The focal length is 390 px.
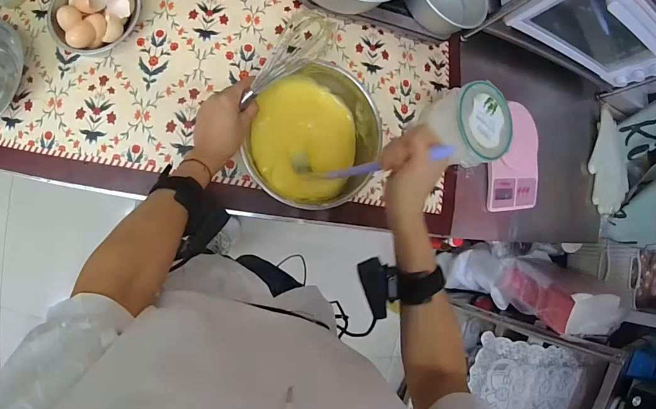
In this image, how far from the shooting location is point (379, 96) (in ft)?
2.134

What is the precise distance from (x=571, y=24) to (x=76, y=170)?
1.130 metres

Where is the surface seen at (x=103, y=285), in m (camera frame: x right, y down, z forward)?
(-0.180, 0.074, 0.278)

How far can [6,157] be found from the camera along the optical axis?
1.450ft

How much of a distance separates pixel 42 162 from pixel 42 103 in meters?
0.095

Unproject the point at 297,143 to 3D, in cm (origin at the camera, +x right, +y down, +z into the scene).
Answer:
(-4.6, -9.4, 59.4)

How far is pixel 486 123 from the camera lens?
577 millimetres

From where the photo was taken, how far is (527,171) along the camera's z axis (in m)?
0.756

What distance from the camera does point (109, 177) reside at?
1.680 feet

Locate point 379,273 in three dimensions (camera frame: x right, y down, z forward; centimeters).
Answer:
(5.9, 7.7, 42.9)

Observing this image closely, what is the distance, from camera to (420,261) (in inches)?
16.02

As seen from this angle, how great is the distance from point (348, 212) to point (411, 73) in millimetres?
282

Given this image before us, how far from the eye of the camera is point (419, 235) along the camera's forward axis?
0.407 m

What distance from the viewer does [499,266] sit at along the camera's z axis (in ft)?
4.162

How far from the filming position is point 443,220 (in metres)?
0.706

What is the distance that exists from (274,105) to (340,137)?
0.380 ft

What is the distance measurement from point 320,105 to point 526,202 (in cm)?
51.9
